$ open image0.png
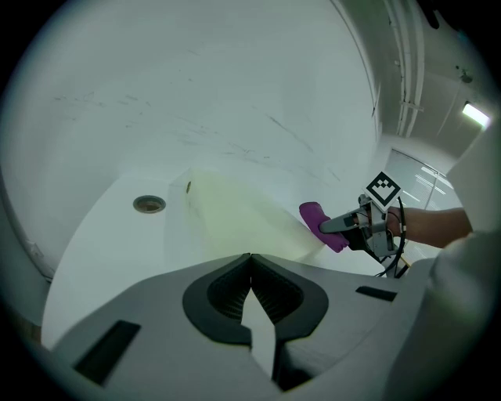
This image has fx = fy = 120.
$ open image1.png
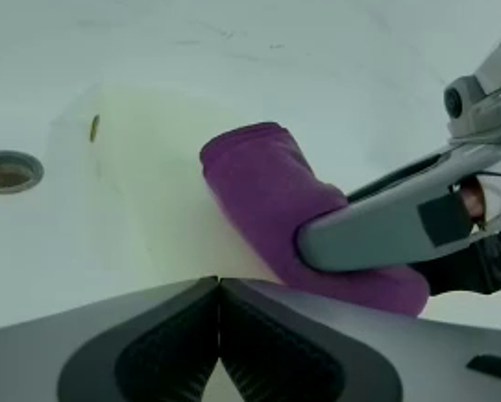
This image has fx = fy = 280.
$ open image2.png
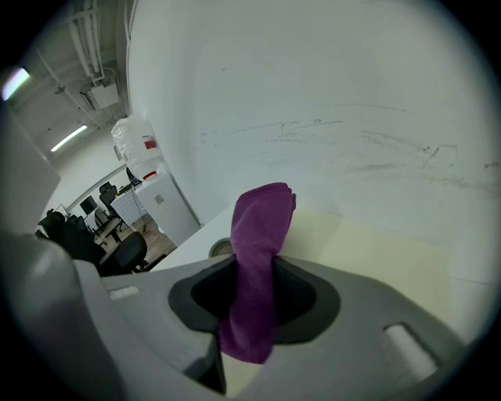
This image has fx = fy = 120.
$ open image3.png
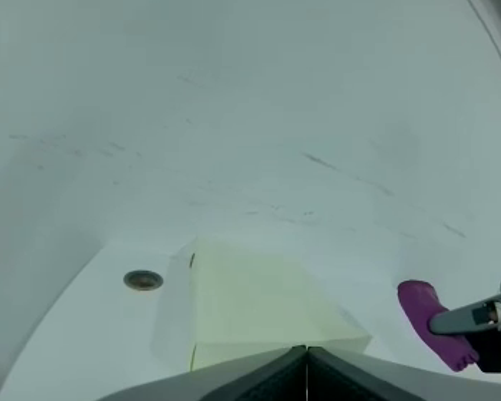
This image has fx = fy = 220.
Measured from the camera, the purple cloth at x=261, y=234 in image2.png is 4.0 inches away.
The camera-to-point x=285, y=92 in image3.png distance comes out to 19.3 inches.
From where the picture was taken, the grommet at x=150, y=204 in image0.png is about 8.2 inches away.
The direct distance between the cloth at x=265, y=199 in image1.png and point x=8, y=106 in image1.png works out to 12.7 inches.
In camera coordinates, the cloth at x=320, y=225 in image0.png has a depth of 9.9 inches.
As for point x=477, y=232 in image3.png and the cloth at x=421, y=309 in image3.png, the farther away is point x=477, y=232 in image3.png.
